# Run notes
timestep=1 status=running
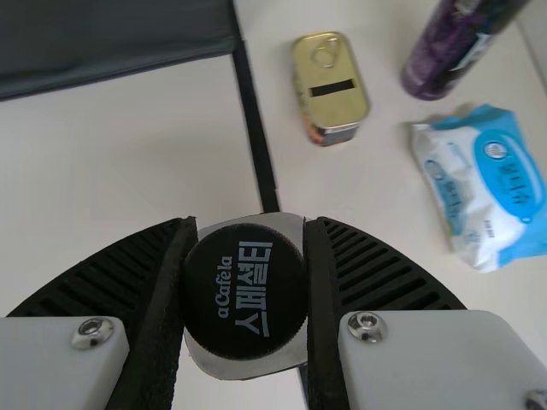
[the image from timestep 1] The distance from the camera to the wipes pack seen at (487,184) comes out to 0.276 meters.
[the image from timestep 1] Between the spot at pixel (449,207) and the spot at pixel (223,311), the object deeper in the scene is the spot at pixel (449,207).
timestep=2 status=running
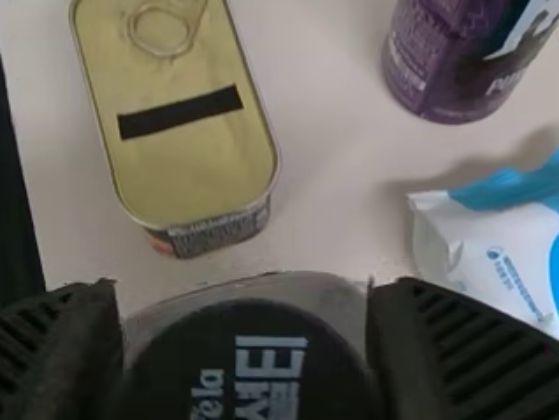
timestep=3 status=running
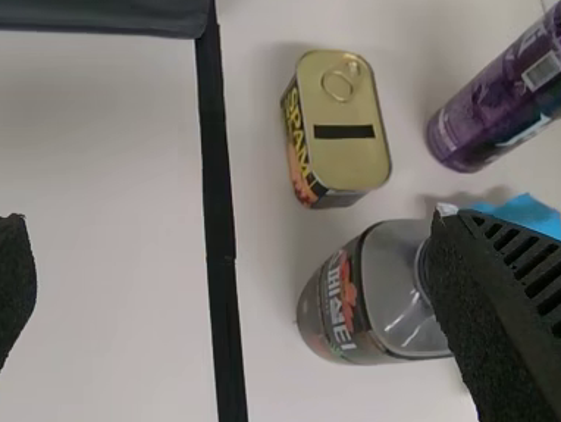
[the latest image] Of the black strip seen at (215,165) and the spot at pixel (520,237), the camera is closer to the spot at pixel (520,237).
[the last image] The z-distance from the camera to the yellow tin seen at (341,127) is 0.378 meters.
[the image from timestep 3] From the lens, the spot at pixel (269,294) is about 0.379 meters away.
